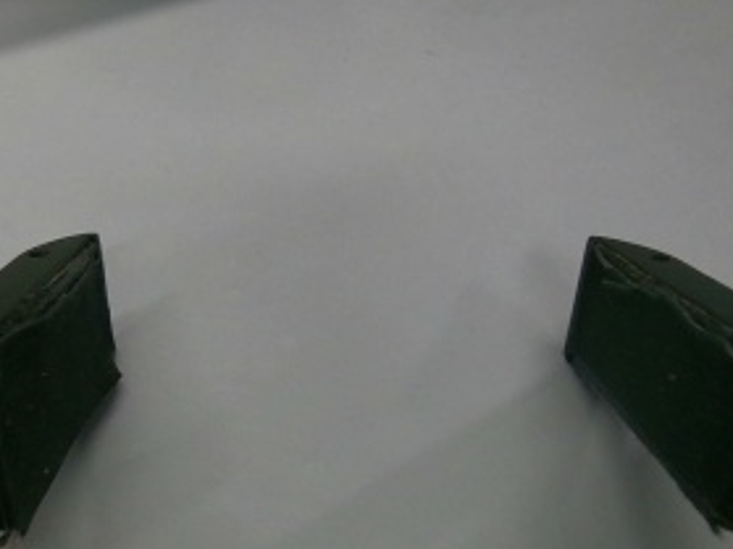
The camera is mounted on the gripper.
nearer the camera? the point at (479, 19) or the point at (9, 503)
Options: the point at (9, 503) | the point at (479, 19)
the point at (9, 503)
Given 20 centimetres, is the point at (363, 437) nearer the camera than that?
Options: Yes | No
Yes
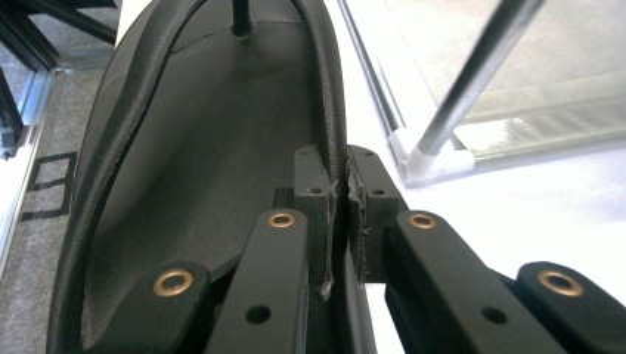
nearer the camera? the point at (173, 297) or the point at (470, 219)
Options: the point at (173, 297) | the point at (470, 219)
the point at (173, 297)
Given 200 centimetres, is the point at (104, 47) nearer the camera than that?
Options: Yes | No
Yes
